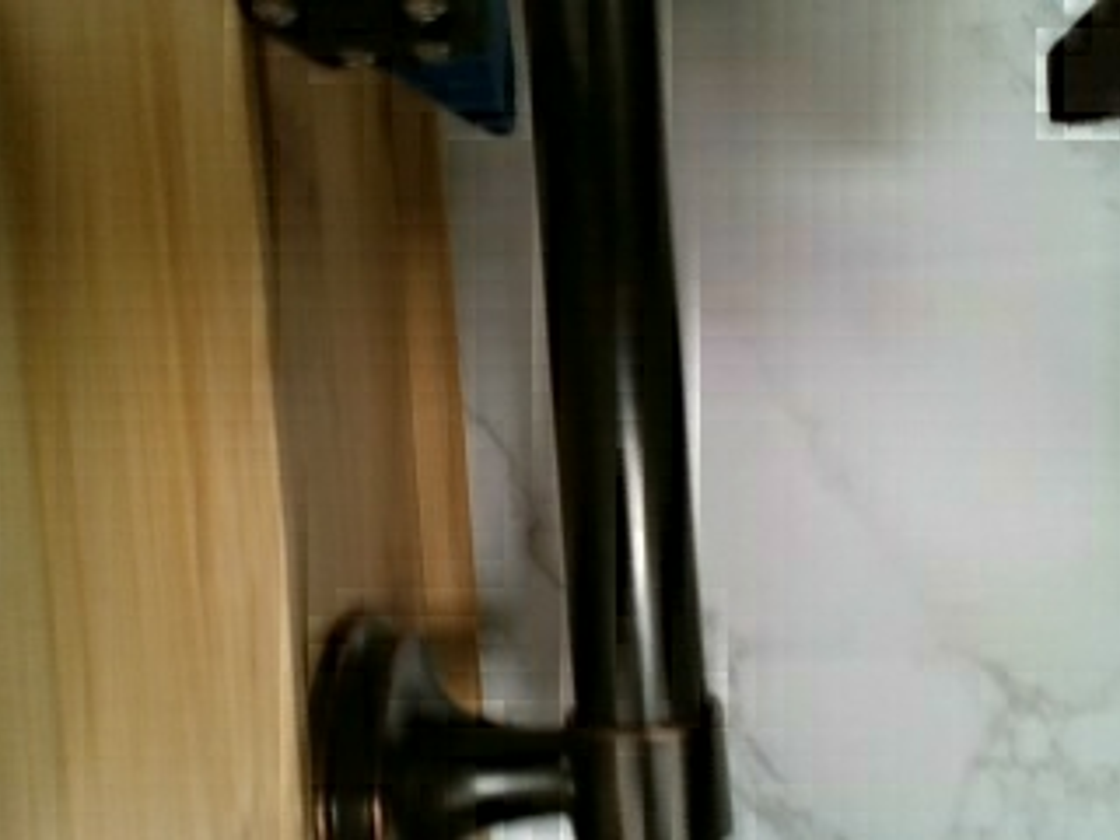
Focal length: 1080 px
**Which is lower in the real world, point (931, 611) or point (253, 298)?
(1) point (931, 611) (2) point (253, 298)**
(1) point (931, 611)

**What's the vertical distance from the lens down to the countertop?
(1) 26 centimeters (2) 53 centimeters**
(1) 26 centimeters

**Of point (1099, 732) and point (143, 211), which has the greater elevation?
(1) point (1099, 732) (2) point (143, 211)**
(2) point (143, 211)

